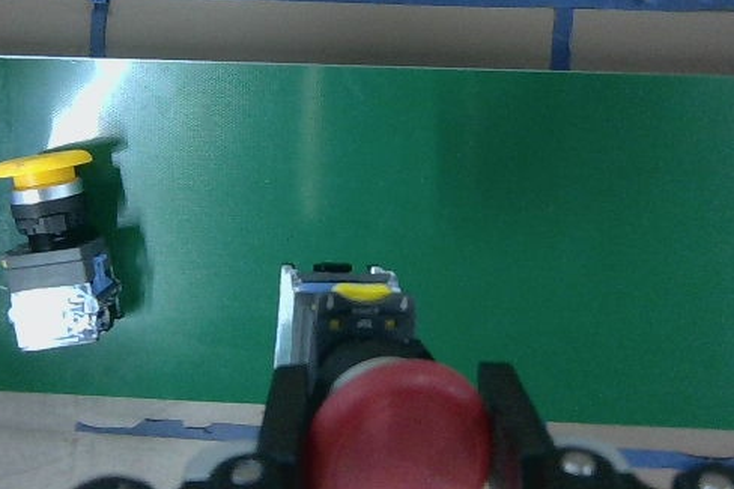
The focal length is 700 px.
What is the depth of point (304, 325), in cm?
18.1
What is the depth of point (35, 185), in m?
0.29
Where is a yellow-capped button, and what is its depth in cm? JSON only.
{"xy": [42, 242], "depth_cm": 29.5}
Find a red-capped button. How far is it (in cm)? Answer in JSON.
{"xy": [397, 441], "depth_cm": 13.6}
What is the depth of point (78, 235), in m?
0.30
